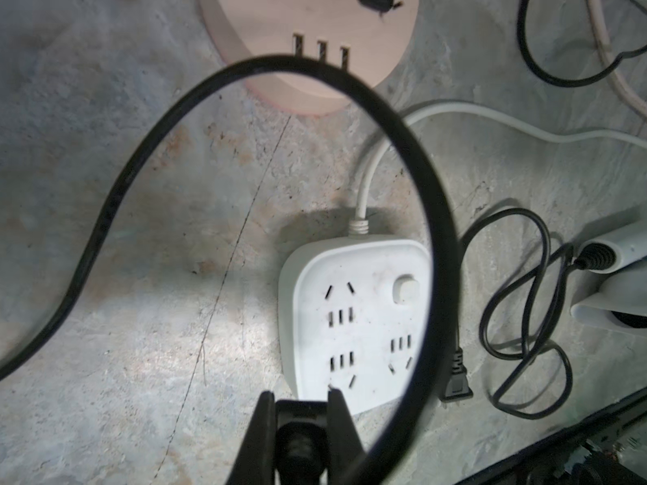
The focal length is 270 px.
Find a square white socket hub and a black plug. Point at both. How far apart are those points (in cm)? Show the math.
Square white socket hub: at (353, 284), depth ≈ 15.2 cm
Black plug: at (456, 392), depth ≈ 21.5 cm
Difference across the image ≈ 12.8 cm
Depth difference = 21.5 - 15.2 = 6.3 cm
Total distance = √(difference across the image² + depth difference²) = √(12.8² + 6.3²) = 14.3 cm
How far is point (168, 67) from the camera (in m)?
0.131
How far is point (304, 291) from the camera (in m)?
0.142
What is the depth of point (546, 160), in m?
0.245
